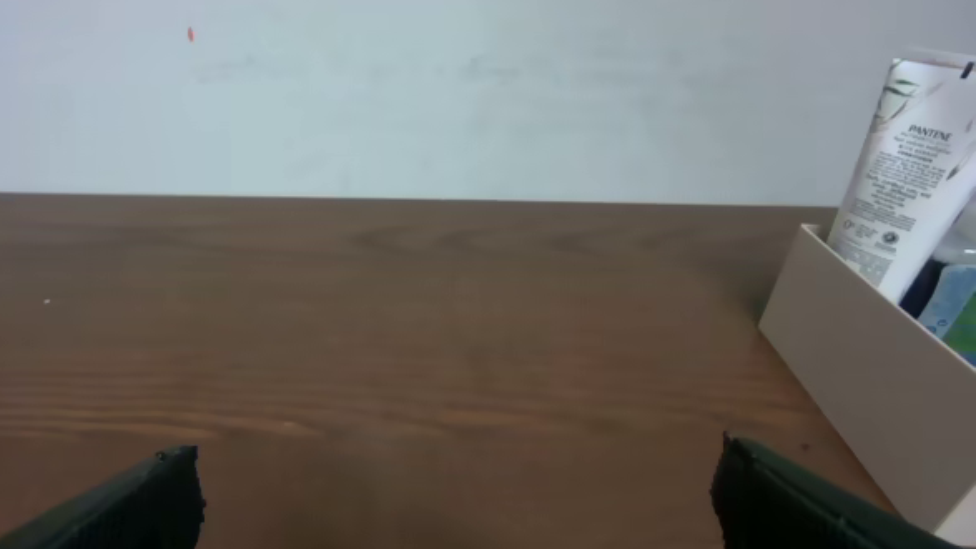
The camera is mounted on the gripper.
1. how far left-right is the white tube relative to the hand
right: 27.4 centimeters
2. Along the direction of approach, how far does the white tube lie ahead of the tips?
23.9 centimeters
